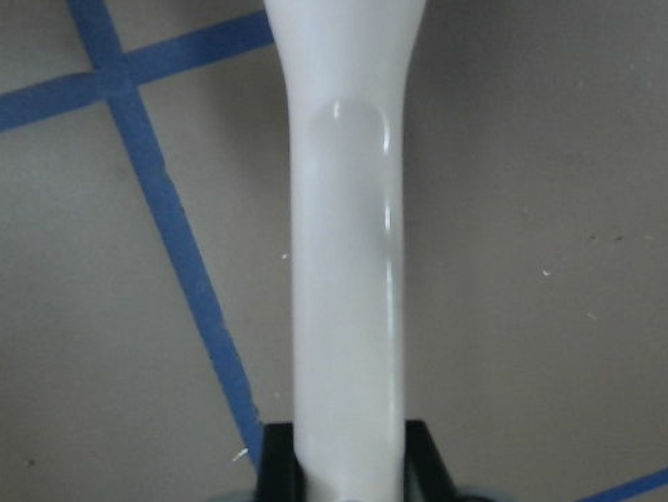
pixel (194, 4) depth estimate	18 cm
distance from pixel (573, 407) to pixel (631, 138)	11 cm
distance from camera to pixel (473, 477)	28 cm
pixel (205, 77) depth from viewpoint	19 cm
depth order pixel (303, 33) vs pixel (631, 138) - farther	pixel (631, 138)
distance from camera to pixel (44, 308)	21 cm
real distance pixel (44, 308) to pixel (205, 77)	9 cm
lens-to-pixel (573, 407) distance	28 cm
